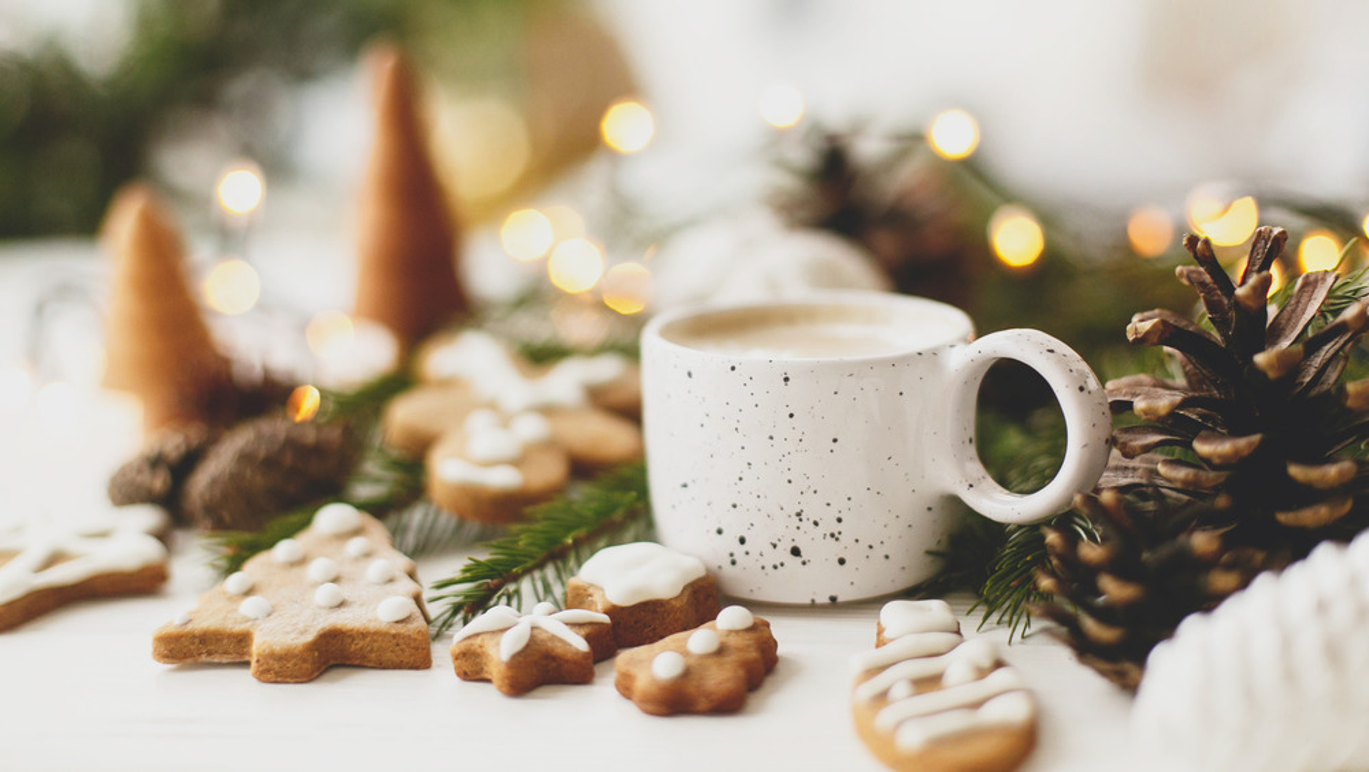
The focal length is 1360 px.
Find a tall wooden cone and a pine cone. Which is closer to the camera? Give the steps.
Tall wooden cone: pixel (403, 215), depth ≈ 53.8 cm
Pine cone: pixel (1138, 576), depth ≈ 29.9 cm
Comparison: 29.9 < 53.8
Closer to the camera: pine cone
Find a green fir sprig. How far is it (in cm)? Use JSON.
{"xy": [548, 548], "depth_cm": 36.6}
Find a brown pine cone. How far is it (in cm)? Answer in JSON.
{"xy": [267, 471], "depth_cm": 41.1}
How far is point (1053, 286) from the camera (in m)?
0.54
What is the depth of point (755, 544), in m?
0.35
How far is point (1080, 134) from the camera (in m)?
0.67
